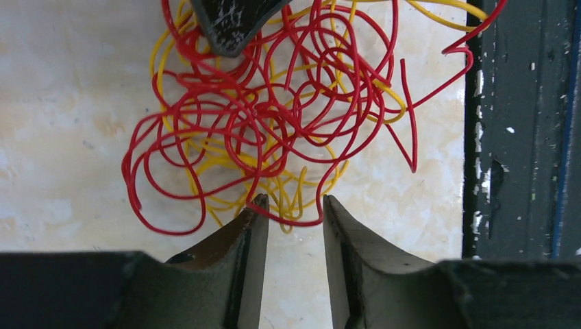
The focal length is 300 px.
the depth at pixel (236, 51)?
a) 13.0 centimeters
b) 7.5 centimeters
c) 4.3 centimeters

a

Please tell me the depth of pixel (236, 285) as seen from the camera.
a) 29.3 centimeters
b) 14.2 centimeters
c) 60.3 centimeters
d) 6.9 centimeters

d

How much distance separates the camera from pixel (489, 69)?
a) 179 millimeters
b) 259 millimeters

a

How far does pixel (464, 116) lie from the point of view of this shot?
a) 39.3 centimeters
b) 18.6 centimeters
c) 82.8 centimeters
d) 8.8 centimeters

b

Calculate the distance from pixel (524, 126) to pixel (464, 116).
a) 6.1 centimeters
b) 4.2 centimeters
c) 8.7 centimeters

b

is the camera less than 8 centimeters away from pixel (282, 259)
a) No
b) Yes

a

